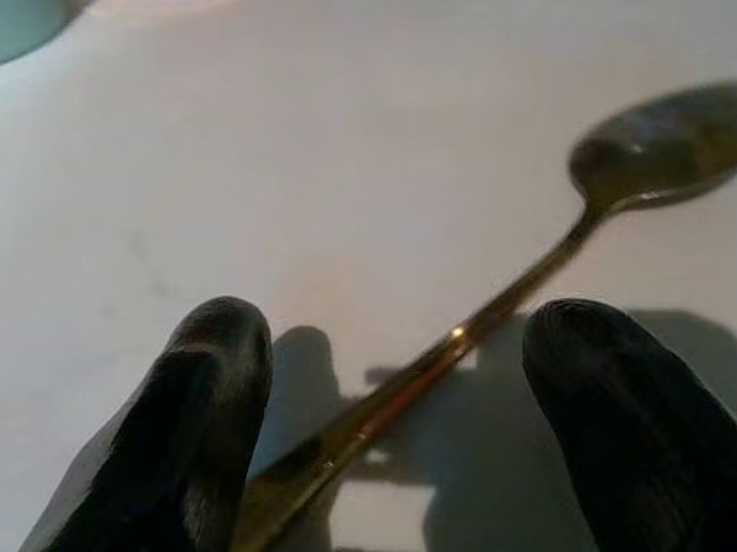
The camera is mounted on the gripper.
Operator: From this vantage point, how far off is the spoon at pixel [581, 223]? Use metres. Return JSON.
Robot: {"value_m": 0.14}
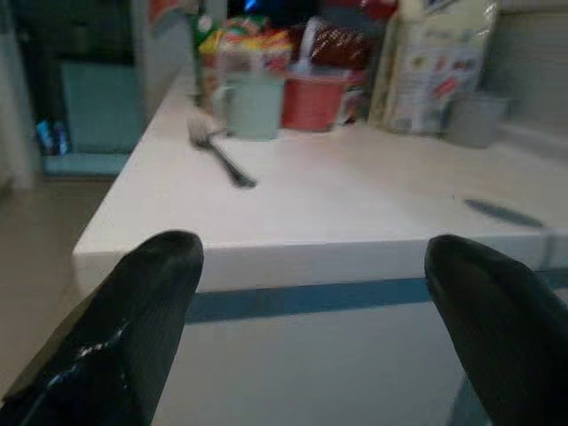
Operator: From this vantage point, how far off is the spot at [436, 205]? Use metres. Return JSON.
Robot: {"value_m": 0.34}
